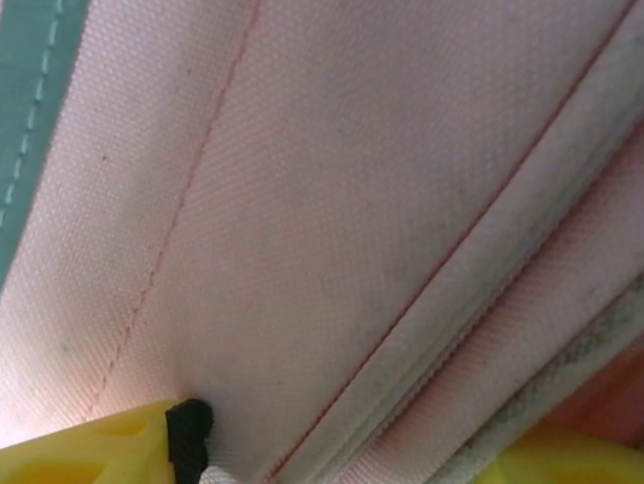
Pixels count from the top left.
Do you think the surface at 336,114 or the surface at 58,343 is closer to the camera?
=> the surface at 336,114
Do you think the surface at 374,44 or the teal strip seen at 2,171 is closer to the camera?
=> the surface at 374,44
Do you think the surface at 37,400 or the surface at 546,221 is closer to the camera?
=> the surface at 546,221
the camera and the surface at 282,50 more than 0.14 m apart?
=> no
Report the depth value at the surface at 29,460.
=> ~0.070 m
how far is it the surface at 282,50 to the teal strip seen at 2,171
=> ~0.061 m
